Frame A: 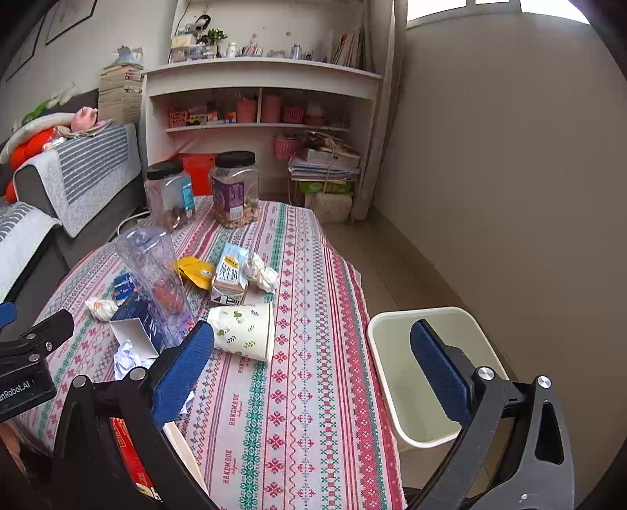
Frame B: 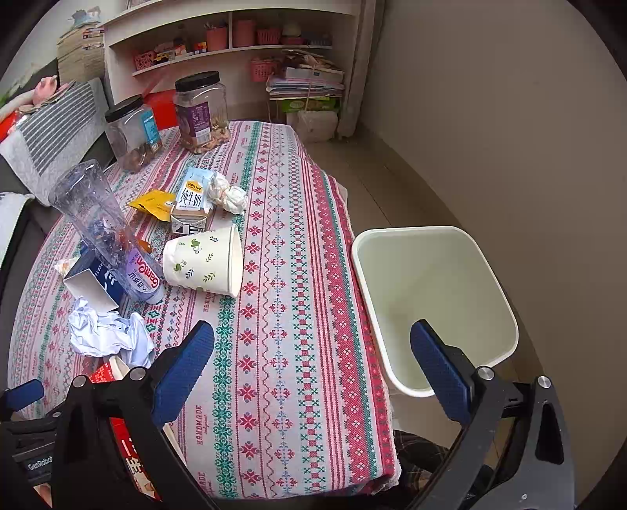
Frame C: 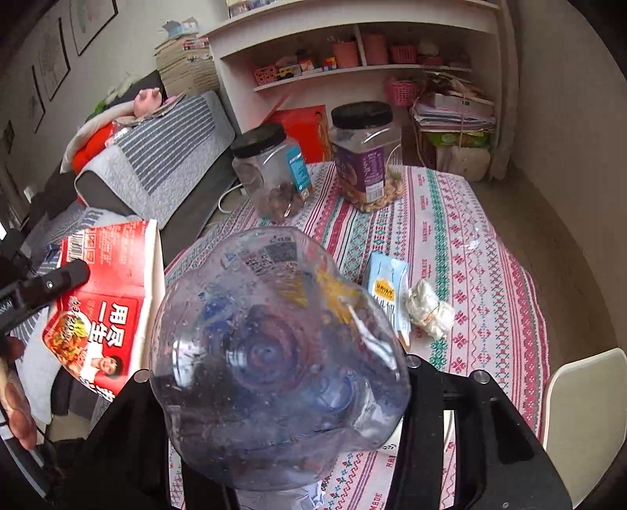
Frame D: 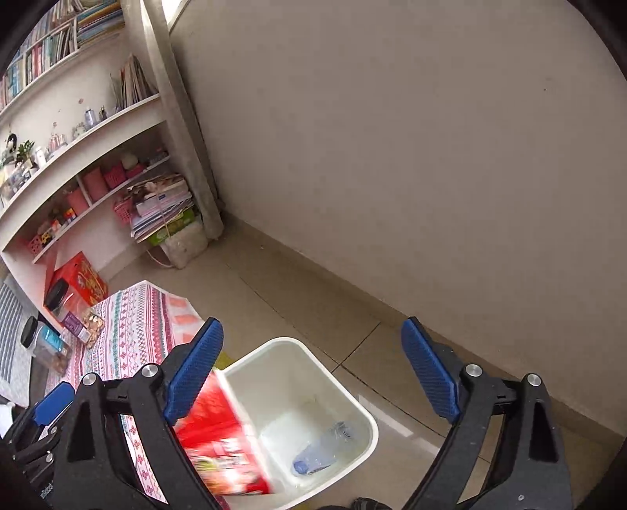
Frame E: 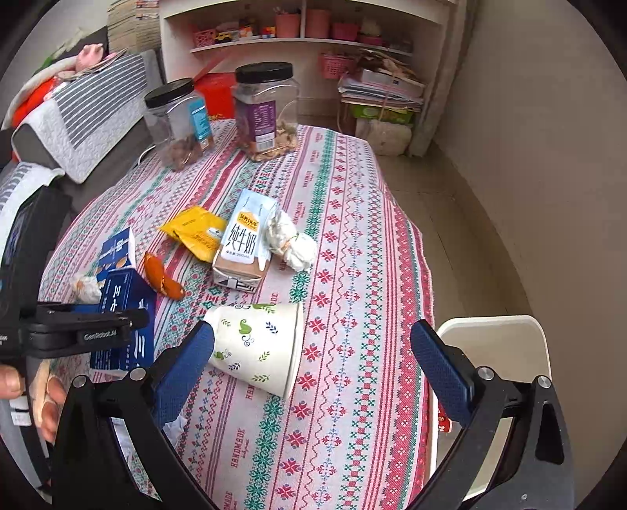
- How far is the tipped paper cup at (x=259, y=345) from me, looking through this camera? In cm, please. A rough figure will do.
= 17
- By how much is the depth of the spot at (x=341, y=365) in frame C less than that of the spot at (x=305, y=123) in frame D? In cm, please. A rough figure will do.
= 38
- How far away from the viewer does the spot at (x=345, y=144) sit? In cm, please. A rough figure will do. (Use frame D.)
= 41
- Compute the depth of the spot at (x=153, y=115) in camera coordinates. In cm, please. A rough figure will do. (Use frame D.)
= 65
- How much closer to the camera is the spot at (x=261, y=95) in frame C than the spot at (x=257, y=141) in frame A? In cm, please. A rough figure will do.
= 33
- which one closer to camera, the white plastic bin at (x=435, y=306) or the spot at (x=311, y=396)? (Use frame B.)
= spot at (x=311, y=396)
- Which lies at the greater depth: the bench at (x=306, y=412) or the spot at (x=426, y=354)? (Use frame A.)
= bench at (x=306, y=412)
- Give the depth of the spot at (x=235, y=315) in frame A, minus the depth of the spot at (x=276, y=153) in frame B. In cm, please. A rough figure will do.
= -15
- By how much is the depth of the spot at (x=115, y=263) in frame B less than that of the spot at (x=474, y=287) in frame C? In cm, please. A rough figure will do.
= 9
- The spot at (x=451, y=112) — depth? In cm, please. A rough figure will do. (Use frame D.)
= 24
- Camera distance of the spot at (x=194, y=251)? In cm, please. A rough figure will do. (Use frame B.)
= 22
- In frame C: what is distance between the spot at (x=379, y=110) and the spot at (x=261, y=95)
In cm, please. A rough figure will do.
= 88
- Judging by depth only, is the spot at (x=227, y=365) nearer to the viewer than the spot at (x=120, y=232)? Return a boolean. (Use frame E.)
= true
